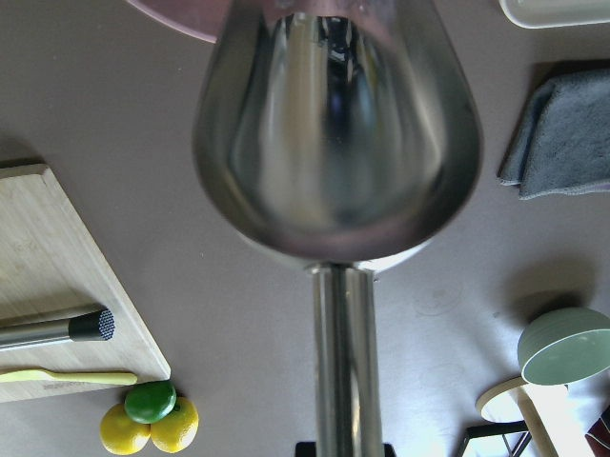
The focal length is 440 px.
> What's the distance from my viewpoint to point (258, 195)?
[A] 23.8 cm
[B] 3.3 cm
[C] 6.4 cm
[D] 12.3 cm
[D]
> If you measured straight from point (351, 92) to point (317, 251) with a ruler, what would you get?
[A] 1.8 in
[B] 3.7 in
[A]
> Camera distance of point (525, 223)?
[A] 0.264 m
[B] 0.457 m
[B]
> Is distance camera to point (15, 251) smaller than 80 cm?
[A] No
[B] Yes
[B]
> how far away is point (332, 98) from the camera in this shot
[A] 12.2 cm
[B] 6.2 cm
[A]
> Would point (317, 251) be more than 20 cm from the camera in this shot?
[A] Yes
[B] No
[B]
